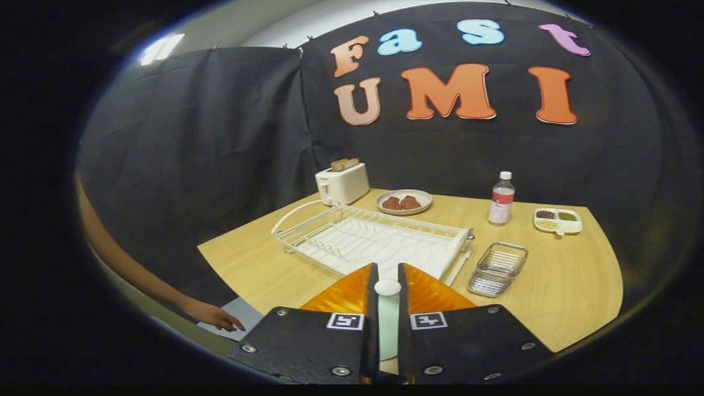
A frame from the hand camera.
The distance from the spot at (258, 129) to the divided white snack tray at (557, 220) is 1.379 meters.
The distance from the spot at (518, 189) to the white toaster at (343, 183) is 0.651 meters.
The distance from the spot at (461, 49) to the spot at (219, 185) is 1.311 meters.
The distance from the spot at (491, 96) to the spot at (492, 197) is 0.434 meters.
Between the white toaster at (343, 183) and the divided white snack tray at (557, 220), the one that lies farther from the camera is the white toaster.
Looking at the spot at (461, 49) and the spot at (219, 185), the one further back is the spot at (219, 185).
